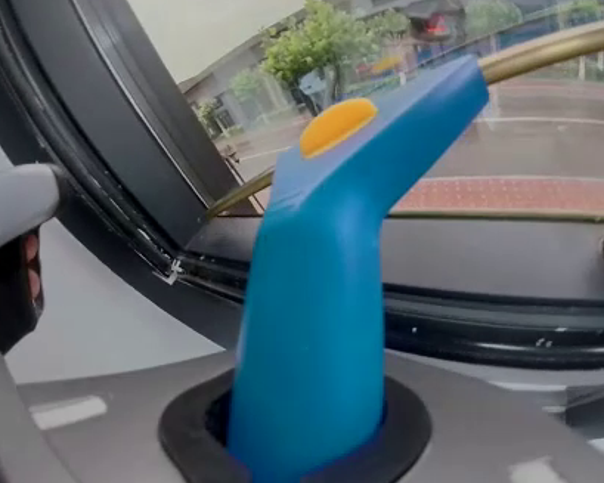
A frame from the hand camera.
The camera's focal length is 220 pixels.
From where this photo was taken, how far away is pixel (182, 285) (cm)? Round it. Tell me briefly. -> The camera is separated from pixel (182, 285) by 21 centimeters.
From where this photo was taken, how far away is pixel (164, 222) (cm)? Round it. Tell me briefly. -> The camera is separated from pixel (164, 222) by 20 centimeters.
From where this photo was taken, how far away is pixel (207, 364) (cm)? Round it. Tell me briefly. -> The camera is separated from pixel (207, 364) by 8 centimeters.
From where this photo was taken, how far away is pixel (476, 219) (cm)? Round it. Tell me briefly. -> The camera is separated from pixel (476, 219) by 11 centimeters.
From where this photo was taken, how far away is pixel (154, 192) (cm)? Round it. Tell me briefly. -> The camera is separated from pixel (154, 192) by 18 centimeters.
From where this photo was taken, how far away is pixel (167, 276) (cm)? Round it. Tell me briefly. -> The camera is separated from pixel (167, 276) by 21 centimeters.
